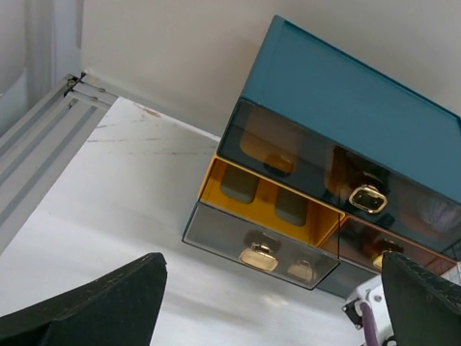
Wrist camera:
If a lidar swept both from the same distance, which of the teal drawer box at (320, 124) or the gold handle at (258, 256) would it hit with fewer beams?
the gold handle
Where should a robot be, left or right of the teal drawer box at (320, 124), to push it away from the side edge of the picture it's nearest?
right
